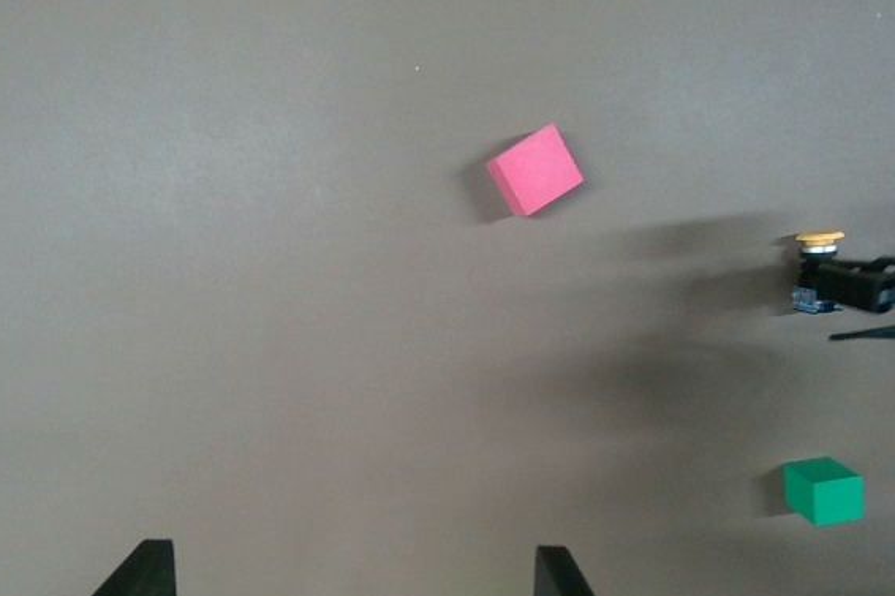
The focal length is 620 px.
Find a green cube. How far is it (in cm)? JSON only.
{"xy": [823, 487], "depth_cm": 62.1}
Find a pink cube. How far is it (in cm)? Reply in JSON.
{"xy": [535, 171], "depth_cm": 54.6}
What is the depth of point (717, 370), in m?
0.65
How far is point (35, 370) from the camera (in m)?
0.65
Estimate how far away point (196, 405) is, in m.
0.66
